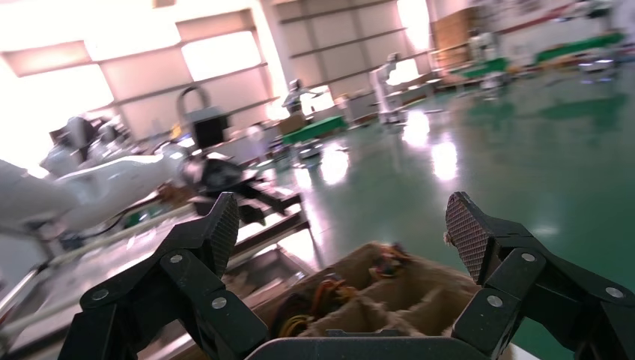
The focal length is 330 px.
Please report the distance between the lens and the spot at (171, 178). (Unit: cm) Format: JSON
Answer: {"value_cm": 63.3}
Need depth of the spot at (132, 190) from the camera. (Unit: cm) Format: JSON
Answer: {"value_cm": 60.7}
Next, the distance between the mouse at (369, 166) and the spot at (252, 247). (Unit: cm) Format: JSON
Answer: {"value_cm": null}
What is the distance between the camera and the cardboard box at (389, 292)? (Unit: cm) Format: JSON
Answer: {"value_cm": 52.8}
